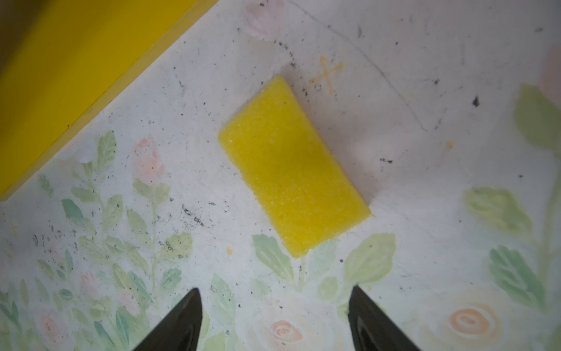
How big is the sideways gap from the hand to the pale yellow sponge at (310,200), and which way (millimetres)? About 29 millimetres right.
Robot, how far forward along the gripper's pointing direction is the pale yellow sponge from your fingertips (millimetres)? 66 millimetres along the approach axis.
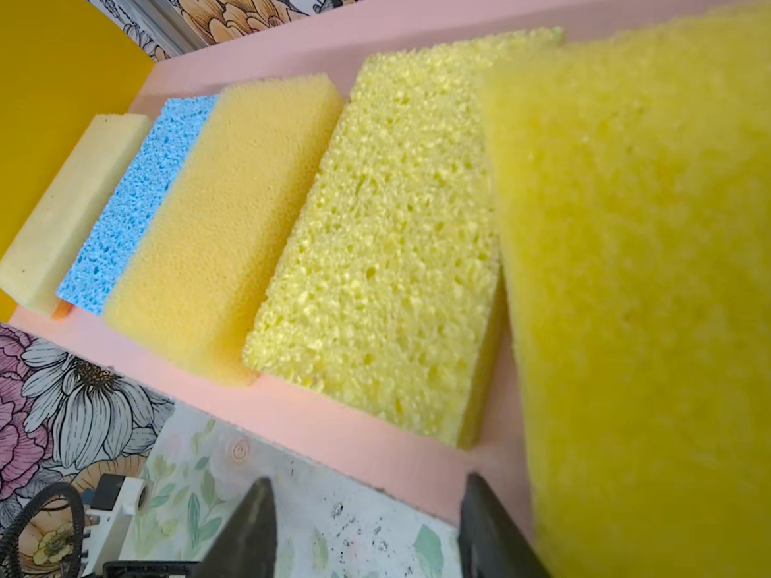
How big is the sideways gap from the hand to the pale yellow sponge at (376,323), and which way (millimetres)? About 4 millimetres right.
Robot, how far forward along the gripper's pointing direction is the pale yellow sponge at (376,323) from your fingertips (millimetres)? 41 millimetres along the approach axis.
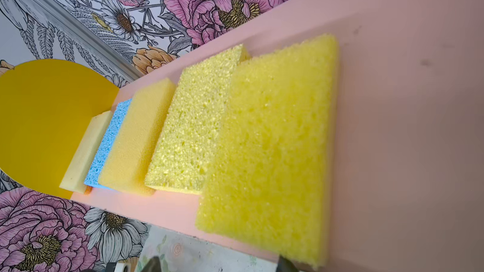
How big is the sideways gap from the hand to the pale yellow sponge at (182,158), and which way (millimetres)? About 26 millimetres left.
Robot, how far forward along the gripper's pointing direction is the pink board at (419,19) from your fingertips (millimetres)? 63 millimetres along the approach axis.
